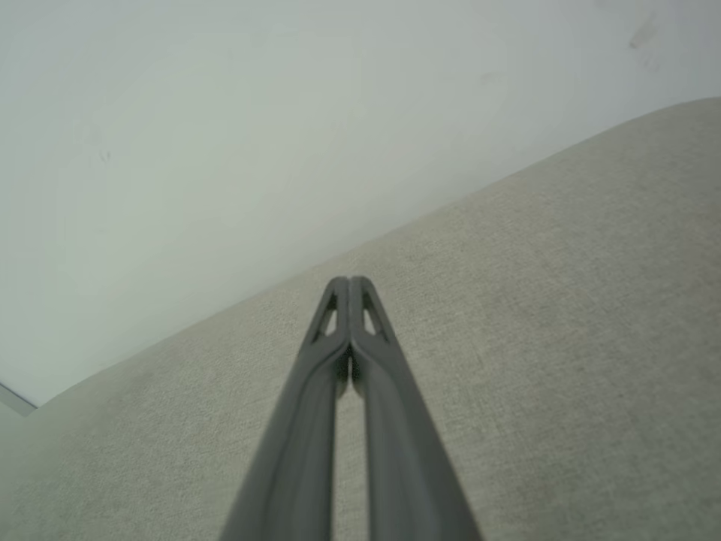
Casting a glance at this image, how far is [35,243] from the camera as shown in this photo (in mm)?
630

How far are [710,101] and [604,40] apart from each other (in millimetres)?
186

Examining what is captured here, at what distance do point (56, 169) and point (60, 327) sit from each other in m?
0.358

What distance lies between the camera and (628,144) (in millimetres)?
344

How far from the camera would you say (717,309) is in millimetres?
185

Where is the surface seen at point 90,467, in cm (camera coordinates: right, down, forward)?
(-25.8, 18.9, 33.5)

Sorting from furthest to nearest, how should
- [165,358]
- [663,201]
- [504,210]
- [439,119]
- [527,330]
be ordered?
[439,119], [165,358], [504,210], [663,201], [527,330]

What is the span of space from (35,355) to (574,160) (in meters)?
1.067

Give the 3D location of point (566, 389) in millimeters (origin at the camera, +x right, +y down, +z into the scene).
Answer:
(104, 60, 189)

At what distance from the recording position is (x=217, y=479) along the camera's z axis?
247 millimetres

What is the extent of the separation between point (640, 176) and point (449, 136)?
29.6cm

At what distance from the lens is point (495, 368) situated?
21.6 cm

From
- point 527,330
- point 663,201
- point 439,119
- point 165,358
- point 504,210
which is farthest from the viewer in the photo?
point 439,119

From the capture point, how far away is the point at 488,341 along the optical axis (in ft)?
0.765

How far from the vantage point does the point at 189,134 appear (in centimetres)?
54.0

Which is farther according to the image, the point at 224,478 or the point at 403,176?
the point at 403,176

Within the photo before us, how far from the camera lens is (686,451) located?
14.9cm

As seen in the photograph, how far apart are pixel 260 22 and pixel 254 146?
16.2cm

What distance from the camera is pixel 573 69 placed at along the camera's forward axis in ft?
1.661

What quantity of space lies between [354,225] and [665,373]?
0.483 m

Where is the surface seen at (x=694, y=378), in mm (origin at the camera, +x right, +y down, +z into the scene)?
(151, 49, 167)

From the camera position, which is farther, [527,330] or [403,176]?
[403,176]

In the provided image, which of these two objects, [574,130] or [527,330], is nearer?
[527,330]
